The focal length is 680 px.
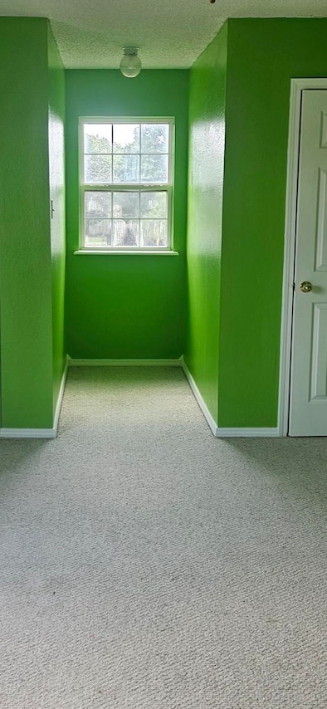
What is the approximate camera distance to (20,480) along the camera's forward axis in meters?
3.53

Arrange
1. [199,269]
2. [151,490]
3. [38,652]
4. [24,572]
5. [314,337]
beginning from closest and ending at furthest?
[38,652], [24,572], [151,490], [314,337], [199,269]

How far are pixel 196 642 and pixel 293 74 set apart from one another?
119 inches

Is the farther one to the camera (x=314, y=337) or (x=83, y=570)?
(x=314, y=337)

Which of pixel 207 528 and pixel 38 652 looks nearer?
pixel 38 652

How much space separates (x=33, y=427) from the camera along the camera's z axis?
4115mm

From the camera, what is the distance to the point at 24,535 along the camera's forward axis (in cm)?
297

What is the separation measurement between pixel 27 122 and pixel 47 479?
198 cm

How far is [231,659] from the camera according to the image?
2.23 metres

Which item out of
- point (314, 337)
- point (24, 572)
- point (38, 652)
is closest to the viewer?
point (38, 652)

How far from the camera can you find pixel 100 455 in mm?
3915

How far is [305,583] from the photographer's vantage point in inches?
105

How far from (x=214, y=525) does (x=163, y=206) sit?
3.32m

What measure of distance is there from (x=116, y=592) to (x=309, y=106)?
2.81 m

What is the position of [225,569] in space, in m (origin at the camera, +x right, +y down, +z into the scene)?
(0.24, 0.84, 2.75)

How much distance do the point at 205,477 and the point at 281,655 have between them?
142 cm

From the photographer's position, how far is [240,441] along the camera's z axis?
13.6 feet

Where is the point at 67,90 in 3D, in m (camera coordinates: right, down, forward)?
(-0.79, -2.17, 5.42)

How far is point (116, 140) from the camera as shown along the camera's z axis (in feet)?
18.4

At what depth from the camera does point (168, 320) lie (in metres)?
5.88

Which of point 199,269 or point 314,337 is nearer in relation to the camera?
point 314,337

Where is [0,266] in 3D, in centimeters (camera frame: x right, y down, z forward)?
(-95, -51, 391)

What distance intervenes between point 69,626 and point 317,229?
262 centimetres
